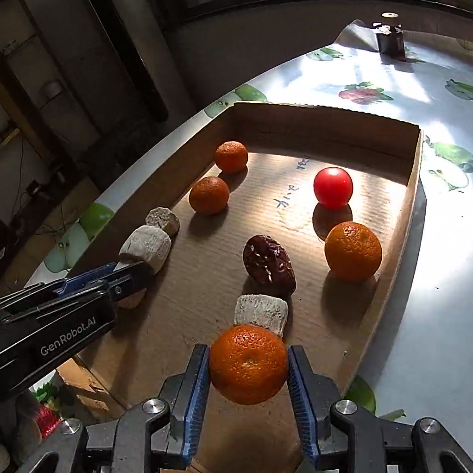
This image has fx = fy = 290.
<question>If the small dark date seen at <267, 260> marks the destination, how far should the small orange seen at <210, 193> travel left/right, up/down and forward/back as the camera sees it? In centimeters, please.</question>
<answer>right 4.0 / down 5.6 / back 5.2</answer>
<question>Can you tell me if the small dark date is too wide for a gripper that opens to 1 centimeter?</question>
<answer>Yes</answer>
